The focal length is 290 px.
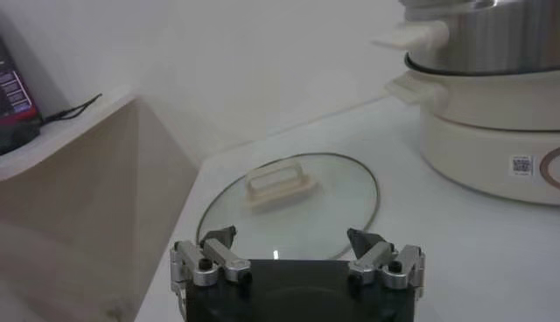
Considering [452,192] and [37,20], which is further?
[37,20]

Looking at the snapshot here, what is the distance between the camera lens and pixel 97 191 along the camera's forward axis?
0.74 metres

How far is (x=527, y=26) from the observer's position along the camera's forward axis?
21.5 centimetres

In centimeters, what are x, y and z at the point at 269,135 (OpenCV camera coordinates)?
(-2.7, -6.4, 68.6)

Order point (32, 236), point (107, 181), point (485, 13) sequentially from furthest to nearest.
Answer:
point (32, 236)
point (107, 181)
point (485, 13)

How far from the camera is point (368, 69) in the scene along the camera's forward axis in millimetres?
619

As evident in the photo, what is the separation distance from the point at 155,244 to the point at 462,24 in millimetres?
870

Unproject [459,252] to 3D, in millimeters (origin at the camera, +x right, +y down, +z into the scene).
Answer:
(176, 89, 281)

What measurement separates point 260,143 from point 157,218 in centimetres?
38.1

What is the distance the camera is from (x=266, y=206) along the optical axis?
440mm

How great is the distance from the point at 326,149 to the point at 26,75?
659mm

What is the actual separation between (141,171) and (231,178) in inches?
11.87

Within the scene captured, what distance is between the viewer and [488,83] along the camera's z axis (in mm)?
252

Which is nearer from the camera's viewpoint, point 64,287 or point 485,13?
point 485,13

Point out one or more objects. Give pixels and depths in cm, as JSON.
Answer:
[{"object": "cover", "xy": [289, 205], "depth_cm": 42.6}]

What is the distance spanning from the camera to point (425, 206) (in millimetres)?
345

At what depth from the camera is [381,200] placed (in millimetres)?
378

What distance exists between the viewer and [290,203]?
0.43m
